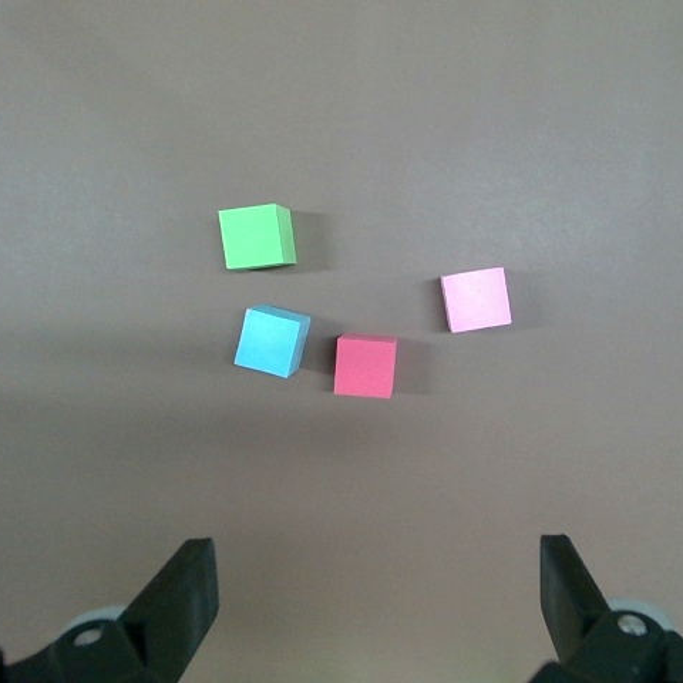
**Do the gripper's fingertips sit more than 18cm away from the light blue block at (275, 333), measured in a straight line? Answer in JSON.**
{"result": true}

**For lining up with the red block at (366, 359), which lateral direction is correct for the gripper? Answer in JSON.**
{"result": "left"}

